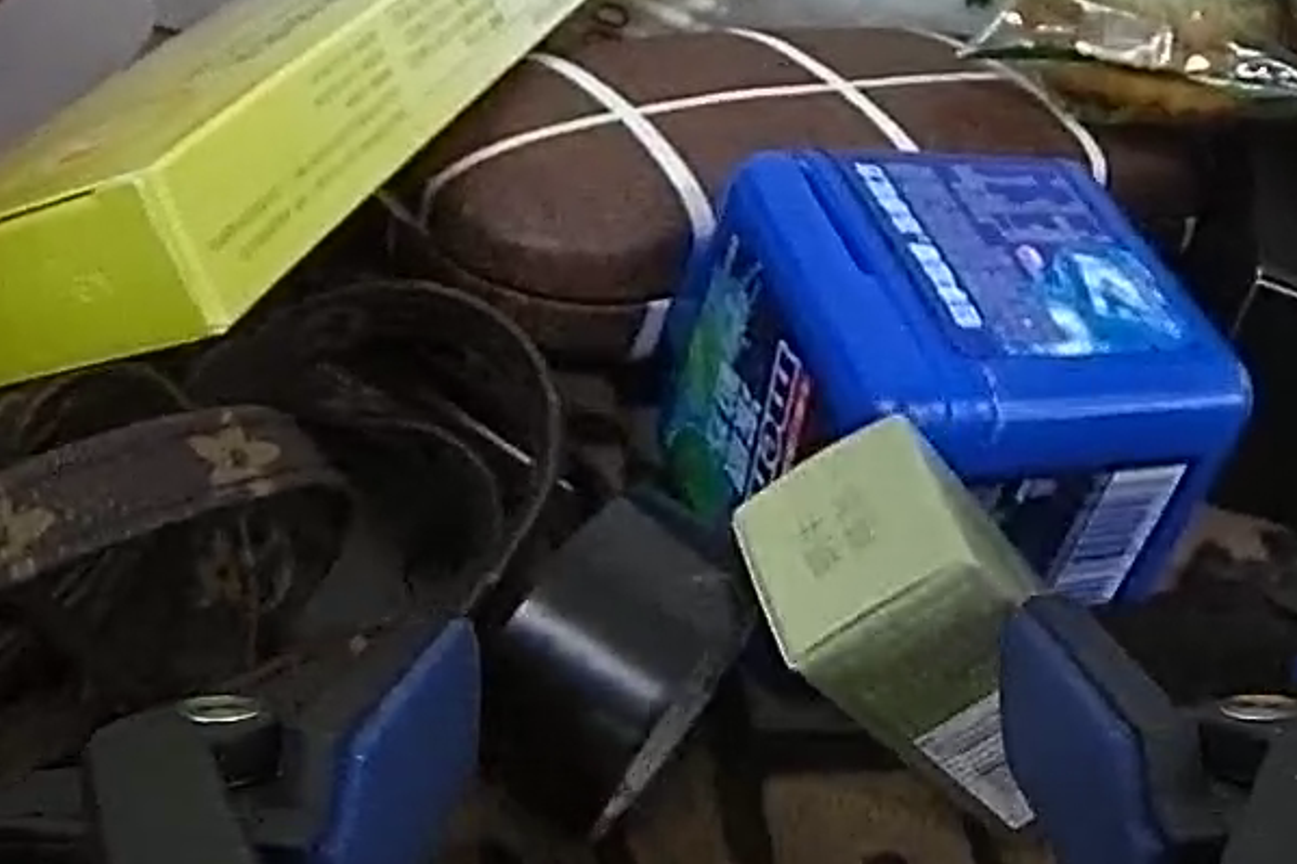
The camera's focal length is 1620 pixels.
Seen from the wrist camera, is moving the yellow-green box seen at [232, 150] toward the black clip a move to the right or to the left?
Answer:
Right
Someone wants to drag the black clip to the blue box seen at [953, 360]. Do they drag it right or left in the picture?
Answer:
Right
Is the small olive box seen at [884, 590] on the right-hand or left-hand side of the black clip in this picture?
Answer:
Right
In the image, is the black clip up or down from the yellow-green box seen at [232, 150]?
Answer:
Down
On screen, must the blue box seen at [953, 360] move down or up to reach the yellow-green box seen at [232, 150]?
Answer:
Up
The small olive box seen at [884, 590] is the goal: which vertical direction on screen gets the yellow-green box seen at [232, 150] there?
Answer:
Down
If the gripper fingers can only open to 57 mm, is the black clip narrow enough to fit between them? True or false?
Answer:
True
